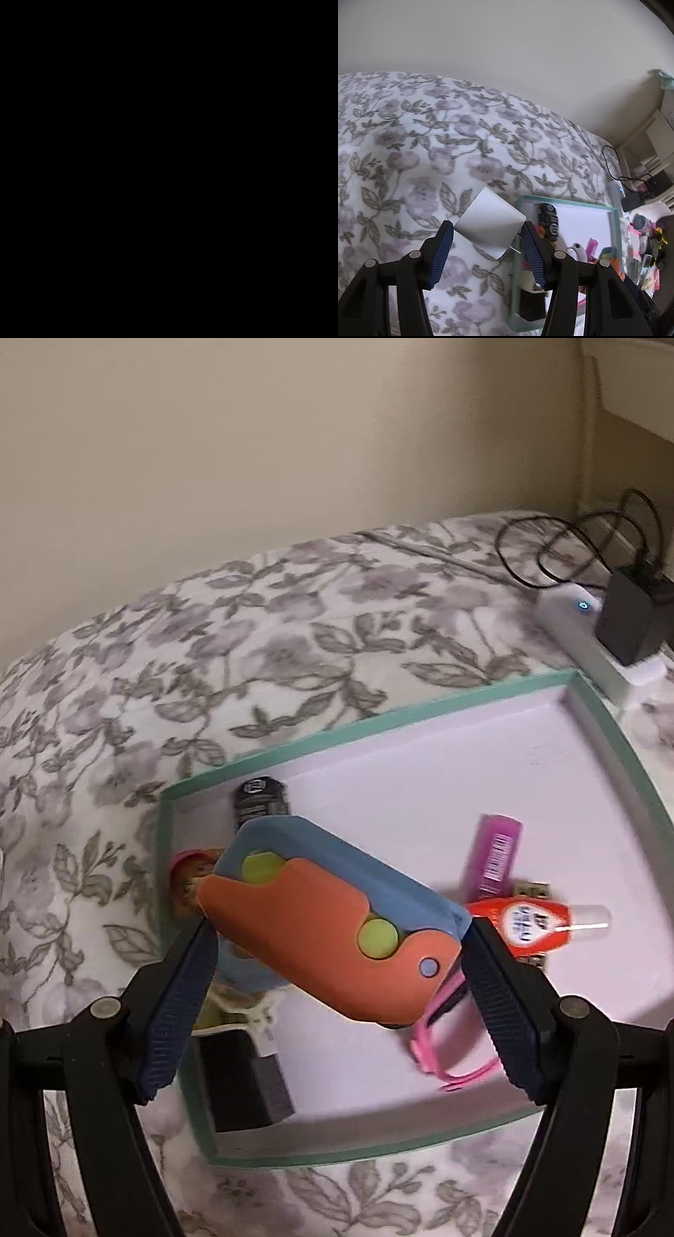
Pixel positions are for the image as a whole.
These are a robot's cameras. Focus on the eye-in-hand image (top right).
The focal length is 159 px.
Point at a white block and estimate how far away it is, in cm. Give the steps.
Location: (492, 225)
Endpoints: (468, 207), (512, 240)
Size in the image = √((512 − 468)² + (240 − 207)²) = 55 px
Real size ≈ 4.1 cm
Depth = focal length × real size / size in the image = 159 × 4.1 / 55 = 11.9 cm
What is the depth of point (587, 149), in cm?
41.3
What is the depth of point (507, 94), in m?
0.427
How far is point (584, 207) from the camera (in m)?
0.294
